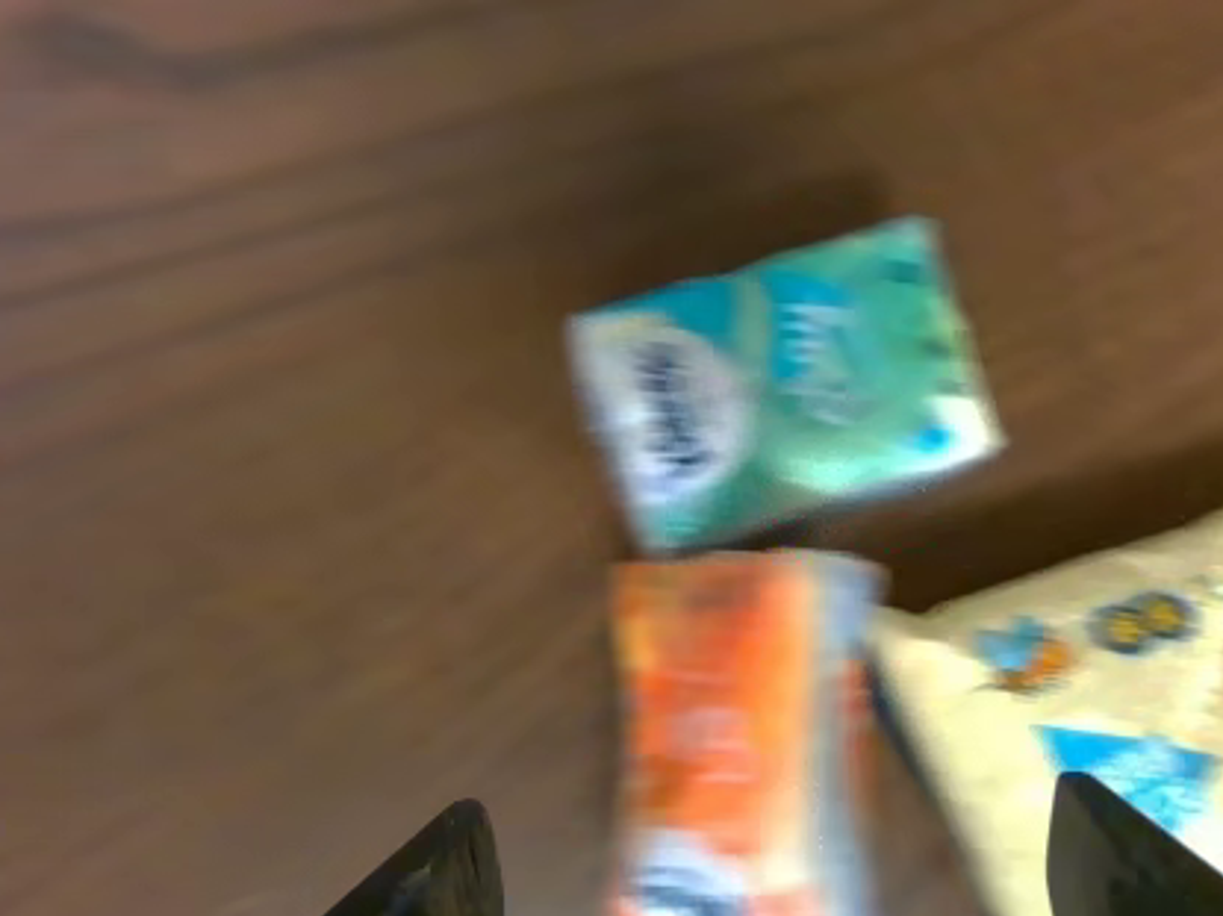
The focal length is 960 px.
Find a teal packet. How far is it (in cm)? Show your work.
Position in the image: (776, 378)
Edge pixels: (602, 444), (965, 331)
Size in the image = √((965 - 602)² + (444 - 331)²) = 380 px
Actual size ≈ 7.6 cm
Depth = focal length × actual size / size in the image = 960 × 7.6 / 380 = 19.2 cm
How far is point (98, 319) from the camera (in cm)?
20.4
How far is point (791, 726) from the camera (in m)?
0.173
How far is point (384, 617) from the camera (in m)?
0.205
